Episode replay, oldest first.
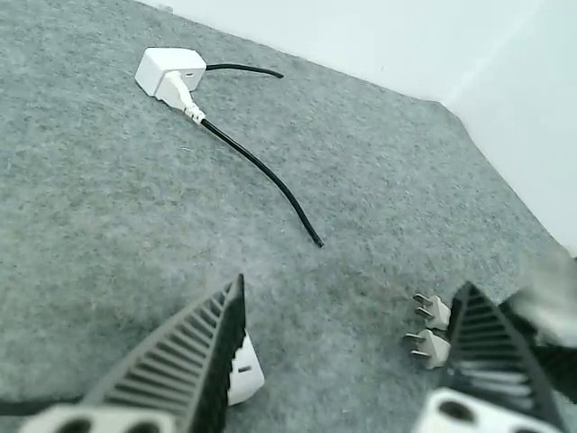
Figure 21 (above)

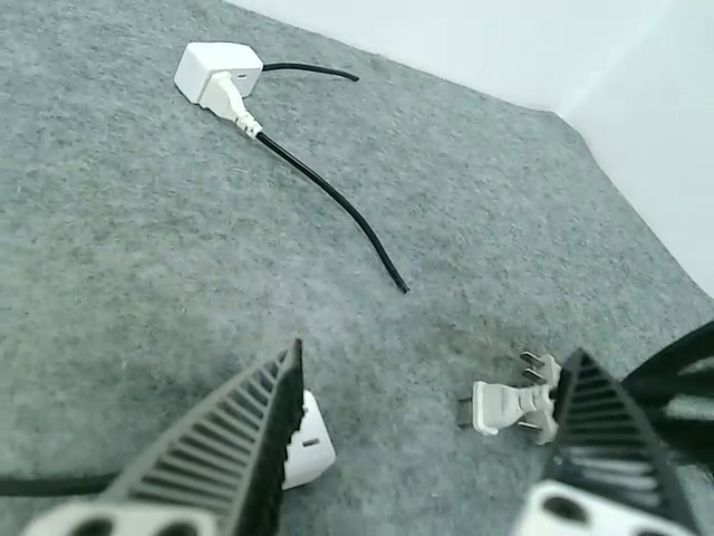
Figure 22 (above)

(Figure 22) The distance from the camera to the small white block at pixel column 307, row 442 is 18cm.
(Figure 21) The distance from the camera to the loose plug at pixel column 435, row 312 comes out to 31cm.
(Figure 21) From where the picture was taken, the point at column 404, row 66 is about 62cm away.
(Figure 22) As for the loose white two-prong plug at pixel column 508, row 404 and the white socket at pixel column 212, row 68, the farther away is the white socket.
